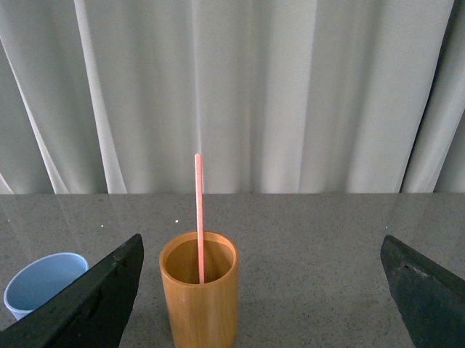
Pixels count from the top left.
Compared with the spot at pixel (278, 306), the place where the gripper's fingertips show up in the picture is higher.
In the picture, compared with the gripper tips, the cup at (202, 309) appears lower.
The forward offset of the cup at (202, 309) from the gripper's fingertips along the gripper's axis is 10.3 centimeters.
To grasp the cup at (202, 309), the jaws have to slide left.
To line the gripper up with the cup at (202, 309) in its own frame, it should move 3.8 centimeters to the left and 18.3 centimeters down.
